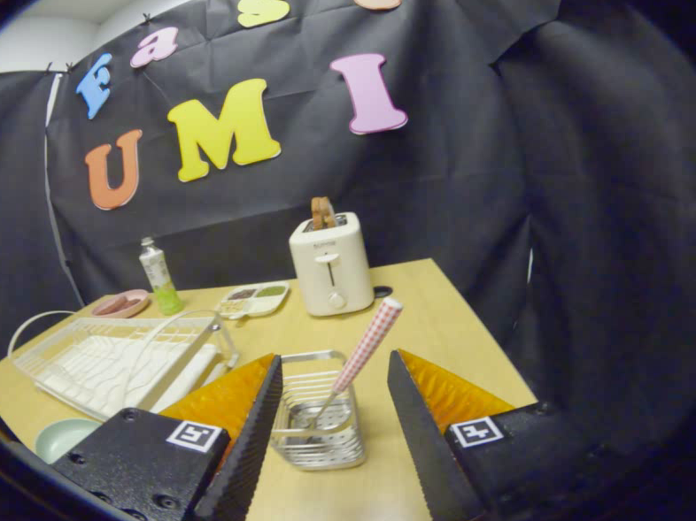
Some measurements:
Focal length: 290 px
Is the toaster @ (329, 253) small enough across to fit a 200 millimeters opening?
Yes
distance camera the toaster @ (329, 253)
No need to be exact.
444 millimeters
